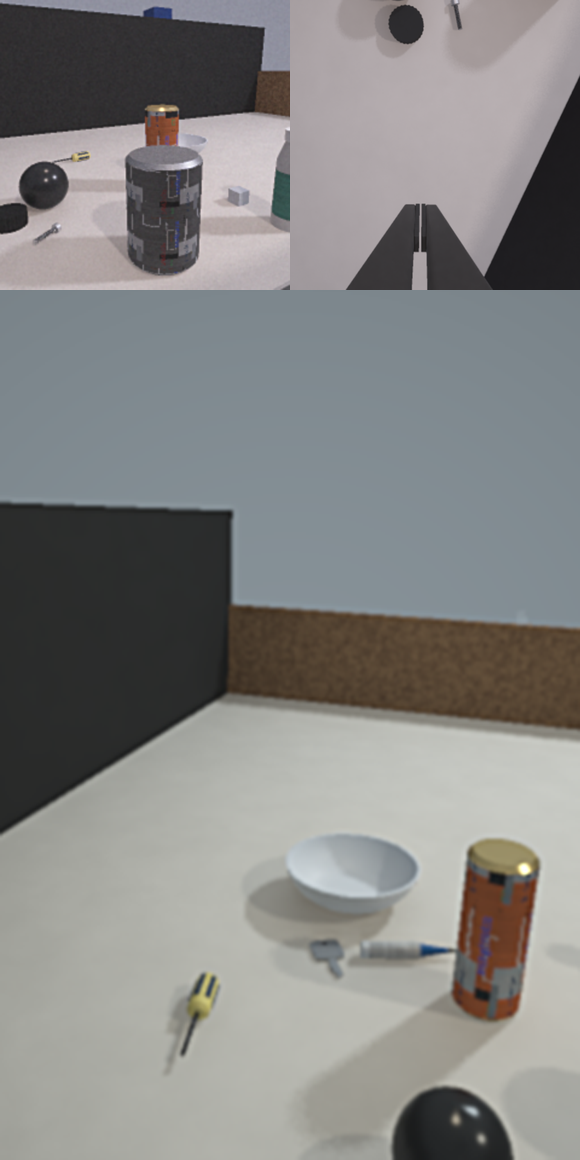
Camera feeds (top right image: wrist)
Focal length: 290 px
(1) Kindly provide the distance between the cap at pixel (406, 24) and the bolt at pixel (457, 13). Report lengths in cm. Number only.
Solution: 6.7
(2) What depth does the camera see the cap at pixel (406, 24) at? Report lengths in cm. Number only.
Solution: 35.7
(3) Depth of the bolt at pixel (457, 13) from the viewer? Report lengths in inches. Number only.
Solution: 14.5
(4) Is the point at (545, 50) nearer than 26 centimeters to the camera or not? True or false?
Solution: False.
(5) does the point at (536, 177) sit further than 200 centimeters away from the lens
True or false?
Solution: False.
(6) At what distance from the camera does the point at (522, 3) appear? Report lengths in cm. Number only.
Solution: 37.3
